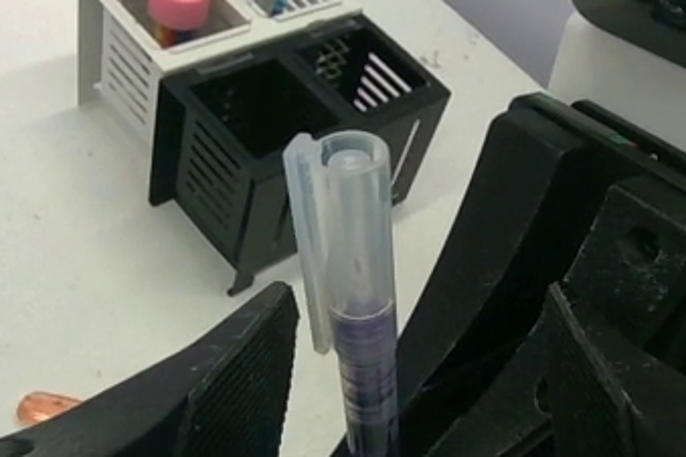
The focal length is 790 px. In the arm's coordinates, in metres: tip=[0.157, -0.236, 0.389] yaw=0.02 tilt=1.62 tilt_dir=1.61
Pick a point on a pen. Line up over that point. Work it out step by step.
Pen: pixel (336, 174)
Going straight down, the gripper lands at: (379, 402)
Error right in the picture ≈ -0.023 m
Error up in the picture ≈ -0.007 m (as if seen from straight overhead; perspective puts the point's pixel above the landing spot)
Picture right, in the arm's axes = (cos(yaw), sin(yaw)) = (cos(0.02), sin(0.02)) = (1.000, 0.020)
Picture up, in the arm's axes = (-sin(yaw), cos(yaw)) = (-0.020, 1.000)
Move = error right × picture right + error up × picture up = -0.023 × (1.000, 0.020) + (-0.007) × (-0.020, 1.000) = (-0.023, -0.007) m
Goal = tip + move = (0.157, -0.236) + (-0.023, -0.007) = (0.134, -0.243) m
Distance to move = √((-0.023)² + (-0.007)²) = 0.024 m
Already lined up (within 0.02 m)? 0.024 ≥ 0.02, so no
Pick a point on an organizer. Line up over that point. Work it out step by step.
Organizer: pixel (229, 199)
Going straight down, the gripper lands at: (379, 402)
Error right in the picture ≈ -0.057 m
Error up in the picture ≈ 0.298 m
Picture right, in the arm's axes = (cos(yaw), sin(yaw)) = (cos(0.02), sin(0.02)) = (1.000, 0.020)
Picture up, in the arm's axes = (-sin(yaw), cos(yaw)) = (-0.020, 1.000)
Move = error right × picture right + error up × picture up = -0.057 × (1.000, 0.020) + 0.298 × (-0.020, 1.000) = (-0.063, 0.297) m
Goal = tip + move = (0.157, -0.236) + (-0.063, 0.297) = (0.094, 0.061) m
Distance to move = √((-0.063)² + 0.297²) = 0.304 m
Already lined up (within 0.02 m)? 0.304 ≥ 0.02, so no
